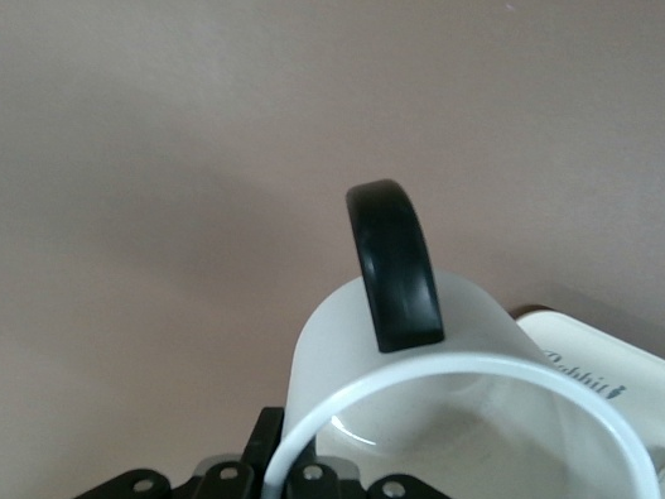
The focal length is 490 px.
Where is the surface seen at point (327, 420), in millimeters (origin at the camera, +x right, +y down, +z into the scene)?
(-1, 40, 112)

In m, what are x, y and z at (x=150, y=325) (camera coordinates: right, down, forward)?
(-0.172, 0.072, 0.455)

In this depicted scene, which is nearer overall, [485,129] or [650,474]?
[650,474]

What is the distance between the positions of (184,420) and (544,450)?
38.7 centimetres

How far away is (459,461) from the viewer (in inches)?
7.61

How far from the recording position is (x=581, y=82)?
0.382 metres

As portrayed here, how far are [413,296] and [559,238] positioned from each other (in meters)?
0.336

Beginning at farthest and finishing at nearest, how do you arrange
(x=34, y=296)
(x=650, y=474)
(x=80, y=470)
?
1. (x=80, y=470)
2. (x=34, y=296)
3. (x=650, y=474)

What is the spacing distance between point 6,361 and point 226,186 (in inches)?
11.73

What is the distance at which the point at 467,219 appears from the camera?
40.9 centimetres

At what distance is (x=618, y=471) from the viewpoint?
0.406 ft

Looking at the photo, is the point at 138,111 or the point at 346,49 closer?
the point at 346,49

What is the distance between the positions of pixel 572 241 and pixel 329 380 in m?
0.346

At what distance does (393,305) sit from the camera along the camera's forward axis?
113 millimetres

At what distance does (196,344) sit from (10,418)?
230mm

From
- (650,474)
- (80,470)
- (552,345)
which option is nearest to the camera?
(650,474)

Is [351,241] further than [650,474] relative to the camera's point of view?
Yes

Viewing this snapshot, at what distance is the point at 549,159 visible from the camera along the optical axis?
1.292 ft

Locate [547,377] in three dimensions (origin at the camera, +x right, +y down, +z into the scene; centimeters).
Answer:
(4.7, 2.8, 10.8)

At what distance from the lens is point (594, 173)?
0.393 meters

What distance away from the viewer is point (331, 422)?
0.204m

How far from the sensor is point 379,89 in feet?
1.302

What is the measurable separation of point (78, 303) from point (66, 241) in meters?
0.060
